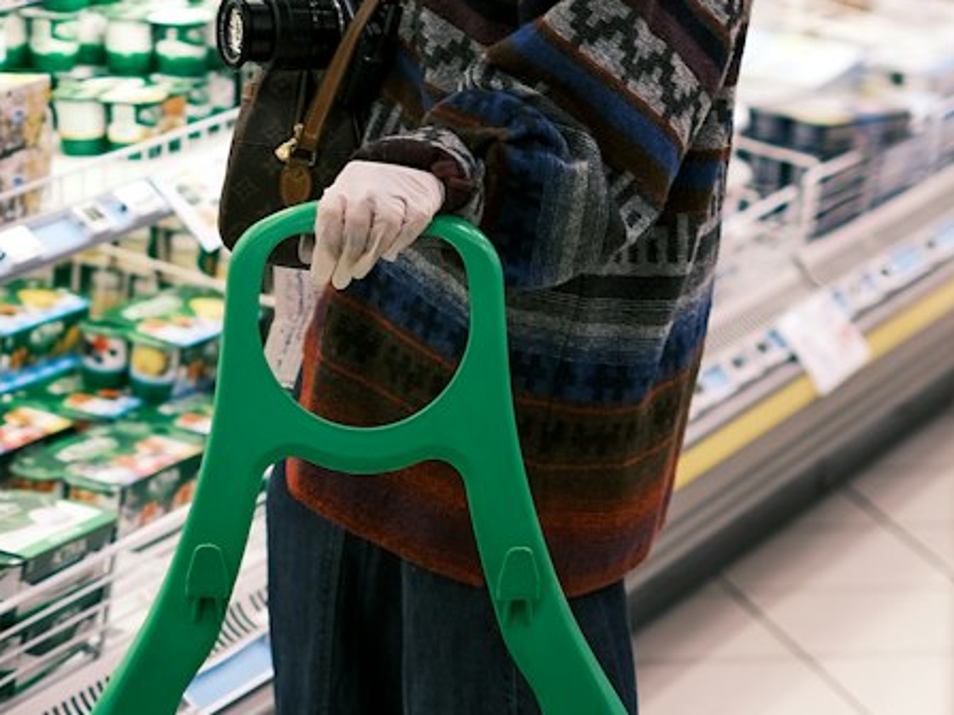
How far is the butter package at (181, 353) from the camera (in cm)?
394.9
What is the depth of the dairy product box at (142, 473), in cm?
375.0
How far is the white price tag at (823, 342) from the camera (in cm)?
483.6
